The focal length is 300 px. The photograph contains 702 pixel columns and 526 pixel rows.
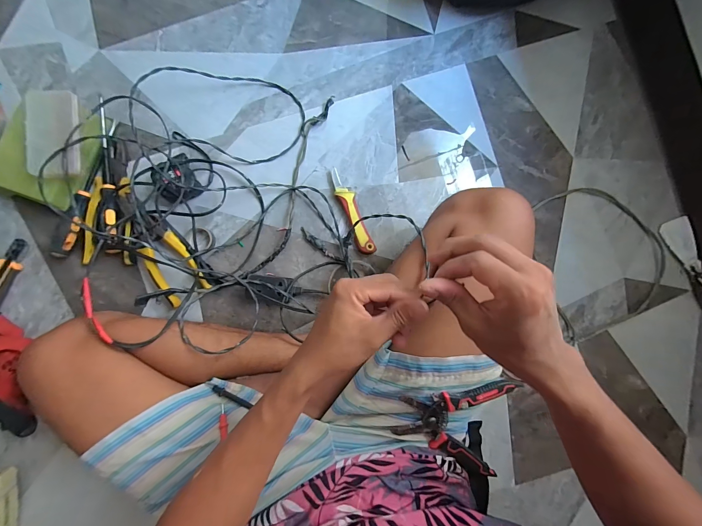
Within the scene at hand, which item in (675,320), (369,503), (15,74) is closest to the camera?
(369,503)

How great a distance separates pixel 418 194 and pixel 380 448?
42.7 cm

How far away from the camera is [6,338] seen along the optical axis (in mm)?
460

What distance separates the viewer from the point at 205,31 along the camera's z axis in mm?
555

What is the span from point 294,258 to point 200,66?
14.88 inches

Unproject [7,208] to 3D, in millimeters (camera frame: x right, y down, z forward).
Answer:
(-568, -90, 493)

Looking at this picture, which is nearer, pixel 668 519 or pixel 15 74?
pixel 668 519

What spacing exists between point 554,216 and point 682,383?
435 mm

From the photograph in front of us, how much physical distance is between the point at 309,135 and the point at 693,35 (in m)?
0.718

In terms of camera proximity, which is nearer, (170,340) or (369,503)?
(369,503)

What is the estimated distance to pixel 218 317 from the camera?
1.688ft

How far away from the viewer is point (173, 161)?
48.8 centimetres

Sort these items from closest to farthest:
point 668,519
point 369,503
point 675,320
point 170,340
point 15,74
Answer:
1. point 668,519
2. point 369,503
3. point 170,340
4. point 15,74
5. point 675,320

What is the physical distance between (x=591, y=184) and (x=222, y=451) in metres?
0.773

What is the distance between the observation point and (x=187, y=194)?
50.2 centimetres

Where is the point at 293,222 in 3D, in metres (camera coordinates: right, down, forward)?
(-0.104, -0.074, 0.543)

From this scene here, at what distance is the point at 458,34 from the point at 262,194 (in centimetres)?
51.4

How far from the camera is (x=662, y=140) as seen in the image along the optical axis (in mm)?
635

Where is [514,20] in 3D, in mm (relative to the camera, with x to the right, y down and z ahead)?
(340, -504, 621)

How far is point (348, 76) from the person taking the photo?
1.893 ft

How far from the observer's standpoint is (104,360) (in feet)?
1.241

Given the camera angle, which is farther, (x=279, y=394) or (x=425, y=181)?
(x=425, y=181)

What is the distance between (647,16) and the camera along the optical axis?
598 mm
